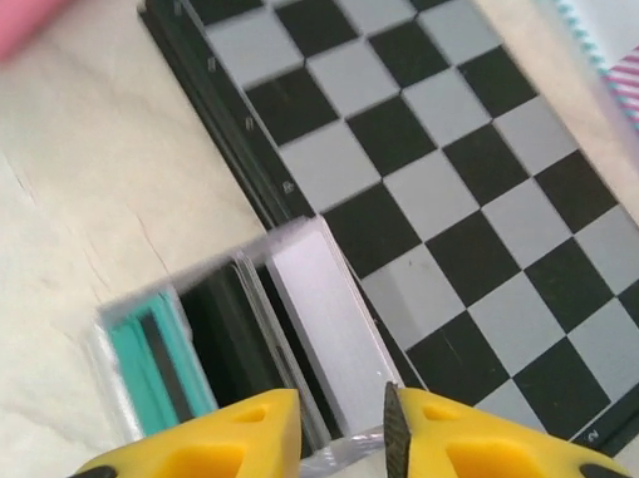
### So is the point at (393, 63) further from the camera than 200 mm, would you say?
yes

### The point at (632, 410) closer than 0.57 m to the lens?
yes

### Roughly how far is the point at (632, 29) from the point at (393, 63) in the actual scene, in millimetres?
195 mm

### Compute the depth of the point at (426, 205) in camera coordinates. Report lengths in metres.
0.258 m

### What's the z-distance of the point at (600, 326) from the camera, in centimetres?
25.4 cm

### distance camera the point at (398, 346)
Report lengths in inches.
9.3 in

